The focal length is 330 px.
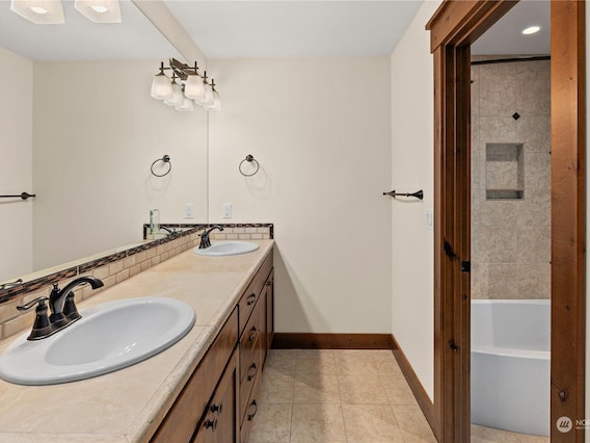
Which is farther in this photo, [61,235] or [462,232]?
[462,232]

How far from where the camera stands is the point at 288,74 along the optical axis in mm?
2779

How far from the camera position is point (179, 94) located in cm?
222

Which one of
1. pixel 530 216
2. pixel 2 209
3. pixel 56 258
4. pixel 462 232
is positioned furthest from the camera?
pixel 530 216

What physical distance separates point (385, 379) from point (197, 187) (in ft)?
6.53

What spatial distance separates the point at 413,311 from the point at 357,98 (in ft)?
5.72

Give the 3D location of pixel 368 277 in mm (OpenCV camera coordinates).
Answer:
(627, 475, 2817)

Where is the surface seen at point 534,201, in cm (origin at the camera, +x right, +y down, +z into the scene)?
(190, -16, 259)

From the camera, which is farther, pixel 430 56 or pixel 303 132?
pixel 303 132

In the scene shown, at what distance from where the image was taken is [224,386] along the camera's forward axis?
1.17 m

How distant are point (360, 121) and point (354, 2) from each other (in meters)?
0.92

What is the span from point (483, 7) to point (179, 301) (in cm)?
163

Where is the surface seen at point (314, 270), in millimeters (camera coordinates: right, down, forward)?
(166, 423, 2833)

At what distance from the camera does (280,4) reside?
6.61ft

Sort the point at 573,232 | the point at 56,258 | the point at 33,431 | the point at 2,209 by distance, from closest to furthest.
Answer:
1. the point at 33,431
2. the point at 573,232
3. the point at 2,209
4. the point at 56,258

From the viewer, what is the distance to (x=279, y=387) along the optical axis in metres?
2.25

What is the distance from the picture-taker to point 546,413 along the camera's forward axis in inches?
67.9

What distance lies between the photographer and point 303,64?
9.10 ft

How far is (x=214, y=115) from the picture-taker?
279 centimetres

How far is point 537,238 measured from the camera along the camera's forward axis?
2602 mm

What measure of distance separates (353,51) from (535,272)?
2.30 m

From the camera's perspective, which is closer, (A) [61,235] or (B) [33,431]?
(B) [33,431]

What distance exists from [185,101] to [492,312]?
288 cm
